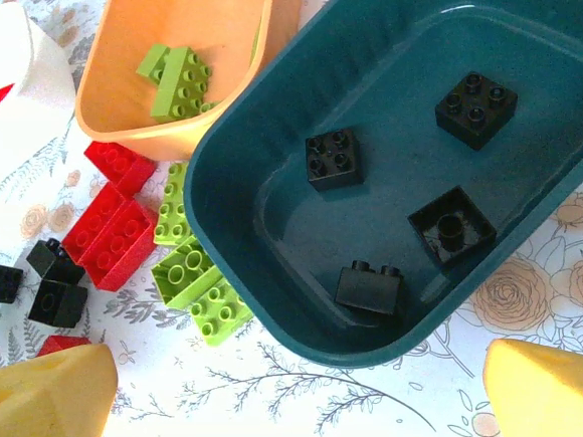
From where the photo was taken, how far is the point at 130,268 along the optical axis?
0.298 m

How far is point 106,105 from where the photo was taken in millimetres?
314

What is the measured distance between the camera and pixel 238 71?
0.327 m

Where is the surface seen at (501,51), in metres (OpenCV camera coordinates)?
(0.132, -0.105, 0.242)

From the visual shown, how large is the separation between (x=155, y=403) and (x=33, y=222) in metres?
0.229

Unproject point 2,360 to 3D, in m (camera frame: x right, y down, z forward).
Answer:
(-0.246, 0.120, 0.334)

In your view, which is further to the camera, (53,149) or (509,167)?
(53,149)

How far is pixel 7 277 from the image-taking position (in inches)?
13.67

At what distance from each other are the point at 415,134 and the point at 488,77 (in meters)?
0.056

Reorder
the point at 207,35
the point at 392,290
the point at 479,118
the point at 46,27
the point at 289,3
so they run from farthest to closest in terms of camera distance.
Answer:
the point at 46,27
the point at 207,35
the point at 289,3
the point at 479,118
the point at 392,290

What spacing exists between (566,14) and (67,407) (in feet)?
0.945

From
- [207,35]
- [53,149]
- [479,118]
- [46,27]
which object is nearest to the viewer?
[479,118]

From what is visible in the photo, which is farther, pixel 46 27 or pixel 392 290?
pixel 46 27

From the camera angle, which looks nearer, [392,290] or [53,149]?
[392,290]

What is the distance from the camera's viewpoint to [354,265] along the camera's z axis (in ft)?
0.679

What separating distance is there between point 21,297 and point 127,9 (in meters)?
0.272

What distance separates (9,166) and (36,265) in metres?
0.161

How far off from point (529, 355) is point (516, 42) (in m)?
0.231

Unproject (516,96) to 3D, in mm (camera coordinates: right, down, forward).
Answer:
(124, -67, 212)

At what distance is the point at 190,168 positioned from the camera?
22.8cm

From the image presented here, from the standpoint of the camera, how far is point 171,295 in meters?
0.262

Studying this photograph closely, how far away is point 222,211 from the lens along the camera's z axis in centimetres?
24.3

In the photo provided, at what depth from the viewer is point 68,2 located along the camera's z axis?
497 millimetres
